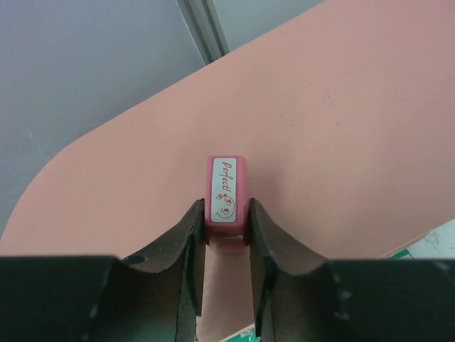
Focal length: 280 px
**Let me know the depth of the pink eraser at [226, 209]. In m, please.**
Approx. 0.115 m

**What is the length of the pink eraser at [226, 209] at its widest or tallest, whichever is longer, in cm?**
Approx. 4.0 cm

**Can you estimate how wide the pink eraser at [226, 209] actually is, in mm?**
Approx. 20 mm

